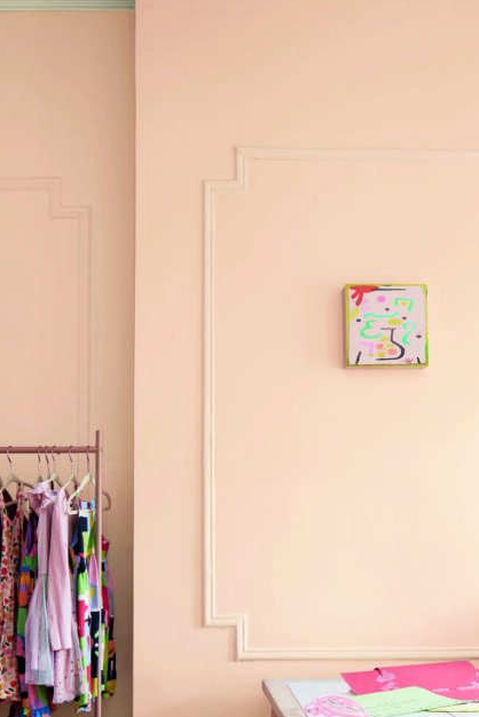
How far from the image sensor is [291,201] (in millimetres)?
3241

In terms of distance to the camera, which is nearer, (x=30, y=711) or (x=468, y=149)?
(x=30, y=711)

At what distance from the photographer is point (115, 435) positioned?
11.0ft

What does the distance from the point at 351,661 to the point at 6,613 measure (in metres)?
1.24

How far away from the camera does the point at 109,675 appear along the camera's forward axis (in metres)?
3.06

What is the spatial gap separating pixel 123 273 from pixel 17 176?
0.57 m

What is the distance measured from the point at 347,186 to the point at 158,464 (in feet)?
4.09

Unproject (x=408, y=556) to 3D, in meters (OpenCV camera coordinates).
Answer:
(0.62, 0.72, 3.14)

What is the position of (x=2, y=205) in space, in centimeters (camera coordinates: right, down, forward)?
(-95, -61, 342)

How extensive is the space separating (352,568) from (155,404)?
93 cm

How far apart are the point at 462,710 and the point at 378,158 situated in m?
1.94

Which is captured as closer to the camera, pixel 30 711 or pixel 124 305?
pixel 30 711

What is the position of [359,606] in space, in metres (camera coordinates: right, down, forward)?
(0.43, 0.90, 3.10)

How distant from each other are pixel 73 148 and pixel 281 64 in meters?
0.87

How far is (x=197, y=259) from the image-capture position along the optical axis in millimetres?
3190

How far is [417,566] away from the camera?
3136mm

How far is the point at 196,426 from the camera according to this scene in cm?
313

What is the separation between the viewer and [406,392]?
3.21 m

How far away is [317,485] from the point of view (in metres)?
3.14

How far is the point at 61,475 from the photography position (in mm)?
3321
